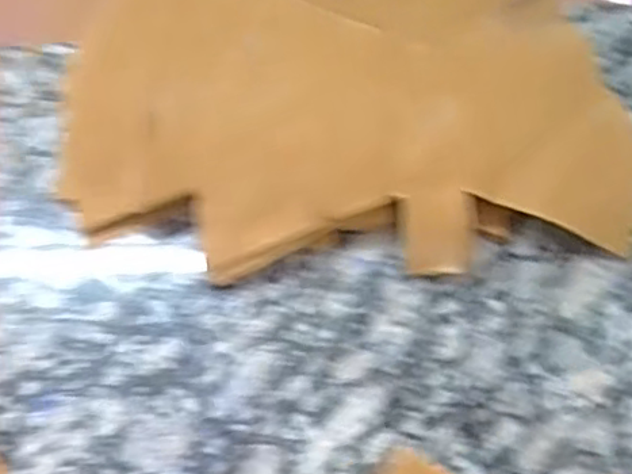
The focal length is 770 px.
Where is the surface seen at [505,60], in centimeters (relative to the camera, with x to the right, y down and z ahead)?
(7.1, -6.6, 29.3)

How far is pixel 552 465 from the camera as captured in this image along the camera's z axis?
26.9 cm

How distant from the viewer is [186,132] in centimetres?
27.1

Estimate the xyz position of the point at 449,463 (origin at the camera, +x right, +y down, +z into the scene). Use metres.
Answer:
(0.048, 0.081, 0.269)

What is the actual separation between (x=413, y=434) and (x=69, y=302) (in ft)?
0.442

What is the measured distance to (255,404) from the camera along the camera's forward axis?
0.273 metres

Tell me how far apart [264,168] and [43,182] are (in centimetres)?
9.2

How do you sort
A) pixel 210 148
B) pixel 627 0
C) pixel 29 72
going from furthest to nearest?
pixel 627 0 → pixel 29 72 → pixel 210 148

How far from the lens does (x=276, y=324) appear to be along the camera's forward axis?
0.929 feet

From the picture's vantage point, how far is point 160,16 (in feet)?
0.902

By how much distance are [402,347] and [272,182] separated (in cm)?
7.7

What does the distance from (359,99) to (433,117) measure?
28 mm

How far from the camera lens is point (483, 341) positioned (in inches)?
11.16

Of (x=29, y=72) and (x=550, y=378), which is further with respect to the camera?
(x=29, y=72)

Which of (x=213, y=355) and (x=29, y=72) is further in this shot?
(x=29, y=72)

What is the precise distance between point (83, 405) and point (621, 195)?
213 mm

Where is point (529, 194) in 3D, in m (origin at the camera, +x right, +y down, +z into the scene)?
(0.078, -0.015, 0.282)

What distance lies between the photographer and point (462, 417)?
0.898ft

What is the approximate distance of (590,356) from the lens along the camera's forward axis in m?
0.283

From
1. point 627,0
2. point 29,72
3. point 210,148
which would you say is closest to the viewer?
point 210,148

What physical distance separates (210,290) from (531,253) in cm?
12.3

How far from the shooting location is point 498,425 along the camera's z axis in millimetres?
273

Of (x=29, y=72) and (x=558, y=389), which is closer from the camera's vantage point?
(x=558, y=389)
